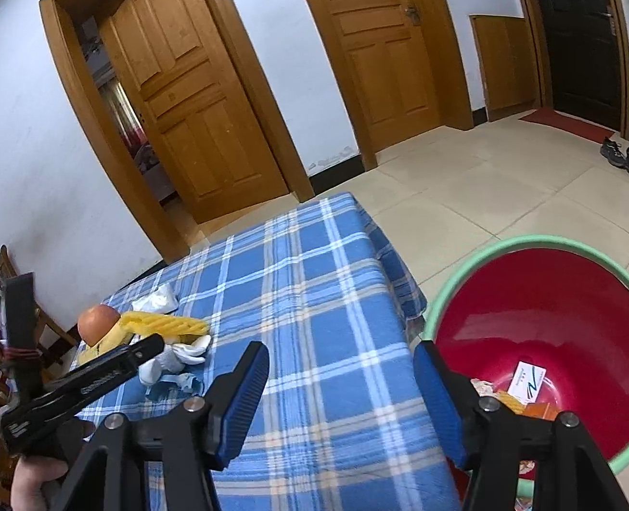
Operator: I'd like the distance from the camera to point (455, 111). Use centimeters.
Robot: 183.1 centimeters.
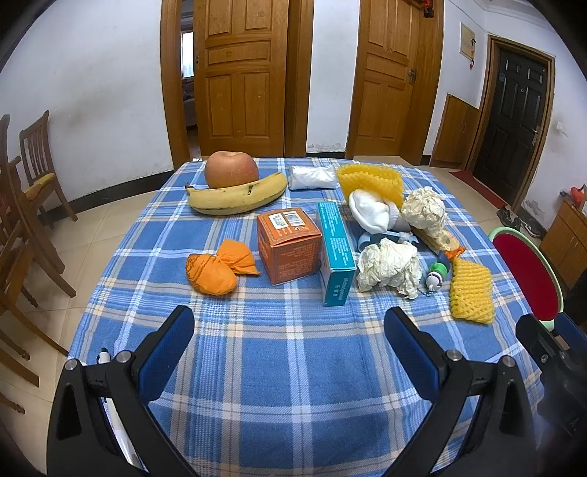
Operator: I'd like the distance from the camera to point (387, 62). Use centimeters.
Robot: 140.3 centimeters.
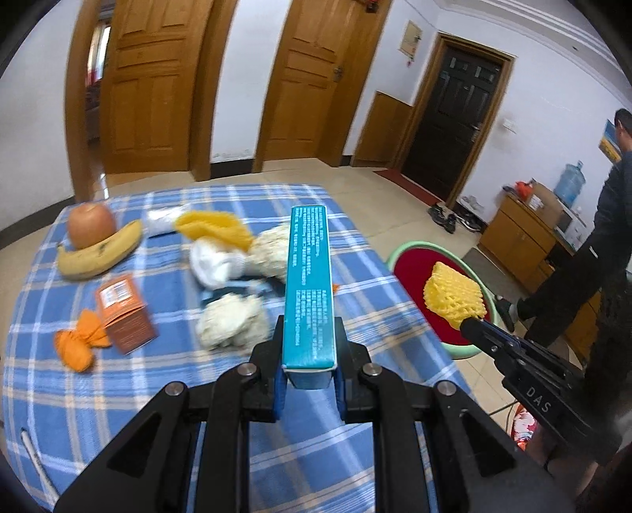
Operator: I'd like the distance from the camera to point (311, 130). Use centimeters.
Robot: 210.2 centimeters.
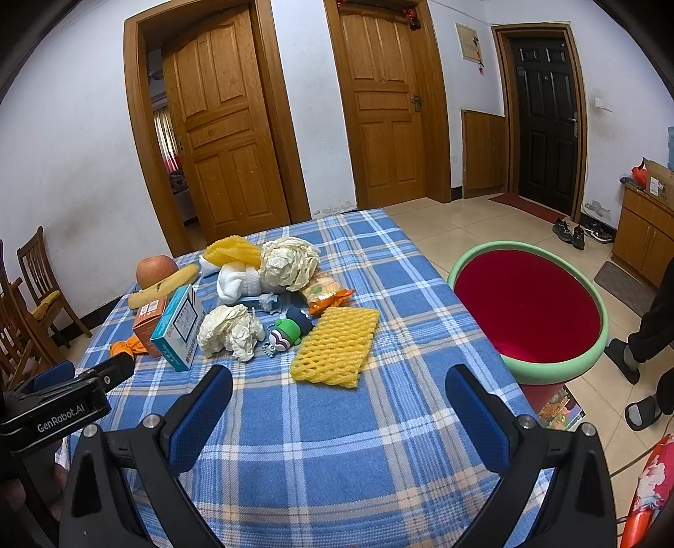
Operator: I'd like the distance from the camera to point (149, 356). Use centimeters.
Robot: 24.3 centimeters.
